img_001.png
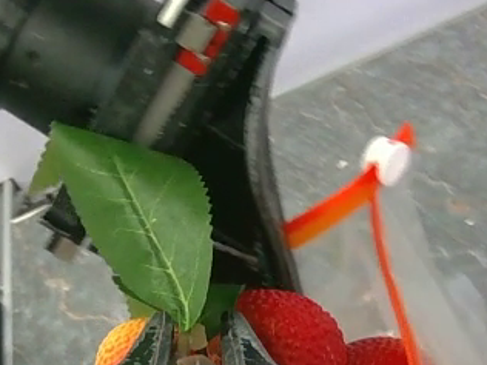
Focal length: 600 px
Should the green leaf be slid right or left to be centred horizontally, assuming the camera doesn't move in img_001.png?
Right
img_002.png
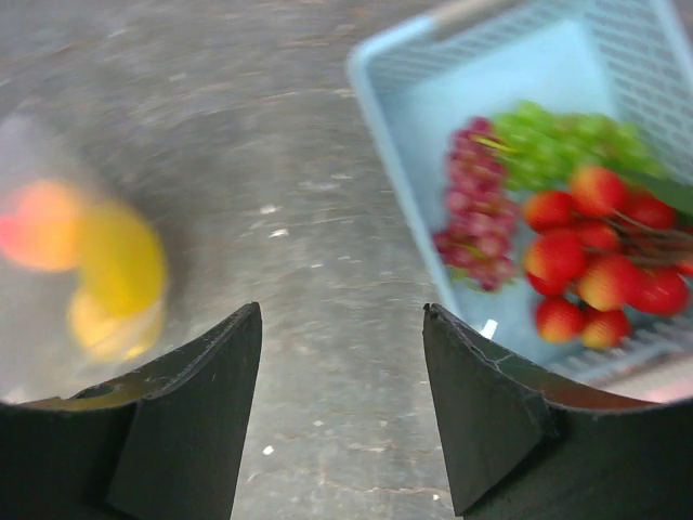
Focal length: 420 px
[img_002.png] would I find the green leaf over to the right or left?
Right
